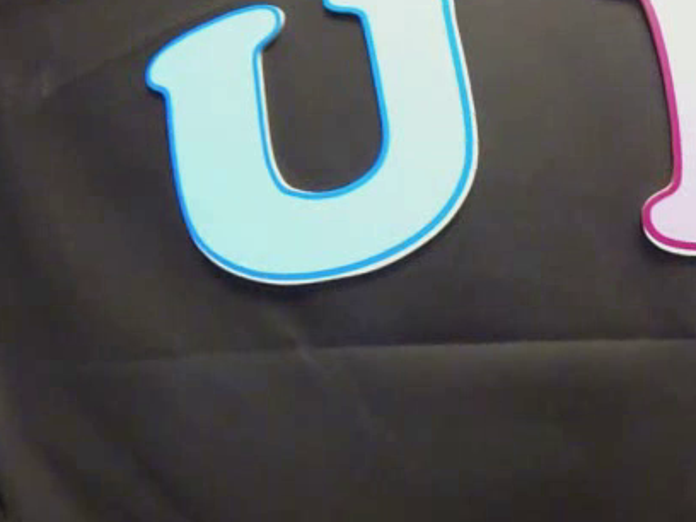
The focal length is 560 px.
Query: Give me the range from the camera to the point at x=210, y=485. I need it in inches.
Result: 22.5 inches
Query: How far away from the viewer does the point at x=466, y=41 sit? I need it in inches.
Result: 16.3 inches
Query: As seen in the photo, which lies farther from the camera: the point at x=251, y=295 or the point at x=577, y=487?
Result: The point at x=251, y=295
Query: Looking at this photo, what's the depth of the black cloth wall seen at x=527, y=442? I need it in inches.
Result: 16.1 inches
